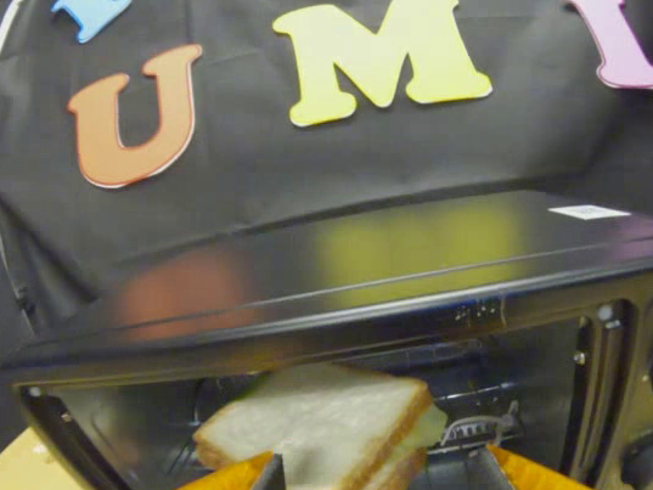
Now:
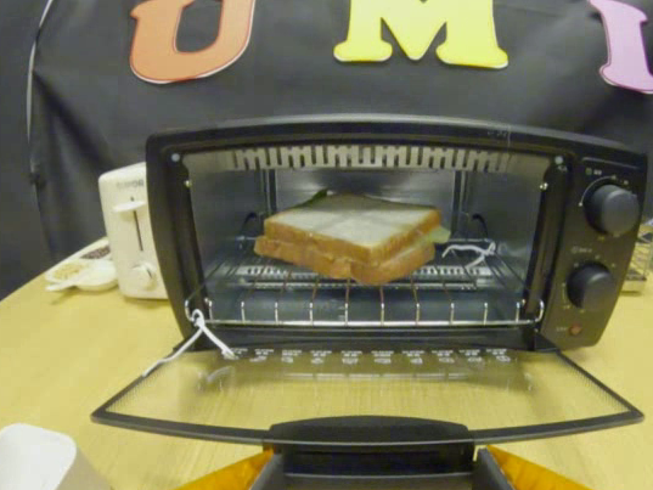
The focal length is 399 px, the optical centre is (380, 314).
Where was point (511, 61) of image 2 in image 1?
[495, 84]
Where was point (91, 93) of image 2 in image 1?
[54, 204]
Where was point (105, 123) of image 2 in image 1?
[71, 240]
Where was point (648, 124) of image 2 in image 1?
out of view
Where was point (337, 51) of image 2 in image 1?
[294, 115]
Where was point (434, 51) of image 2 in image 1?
[404, 92]
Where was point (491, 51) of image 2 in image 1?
[470, 77]
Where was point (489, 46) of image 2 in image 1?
[465, 72]
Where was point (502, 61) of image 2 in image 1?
[485, 86]
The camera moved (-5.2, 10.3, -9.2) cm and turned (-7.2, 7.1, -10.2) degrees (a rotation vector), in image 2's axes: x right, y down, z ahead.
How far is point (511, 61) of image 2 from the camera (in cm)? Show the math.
In image 1: (495, 84)
Lens distortion: too large to triangulate
Estimated depth ≈ 58.8 cm
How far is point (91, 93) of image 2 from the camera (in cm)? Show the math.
In image 1: (54, 204)
Lens distortion: too large to triangulate
Estimated depth ≈ 54.9 cm
